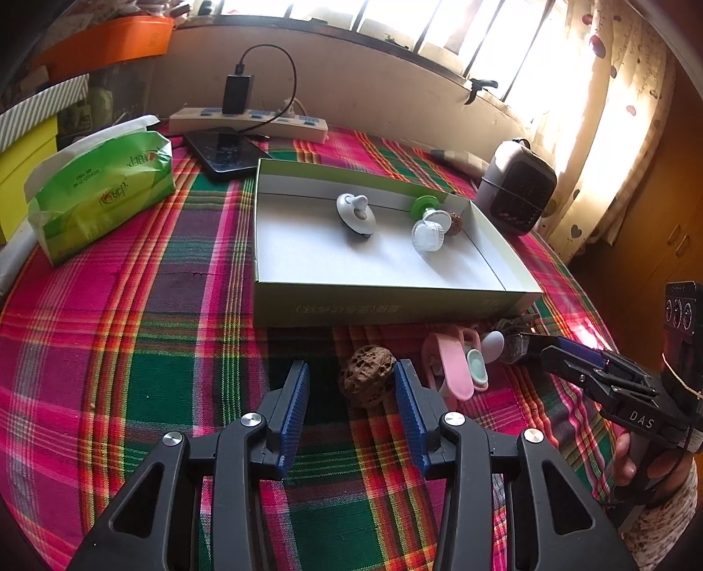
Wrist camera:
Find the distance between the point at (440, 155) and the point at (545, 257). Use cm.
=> approximately 29.8 centimetres
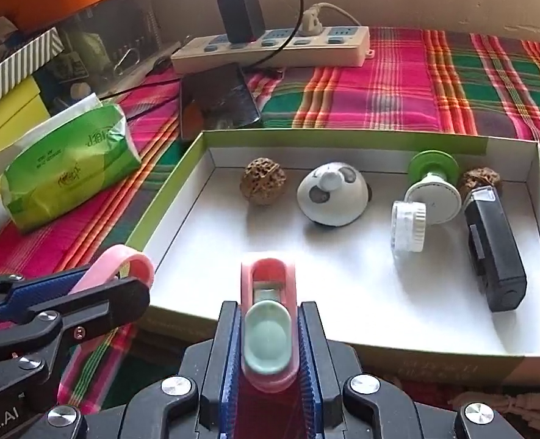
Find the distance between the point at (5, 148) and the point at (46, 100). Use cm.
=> approximately 30.3 centimetres
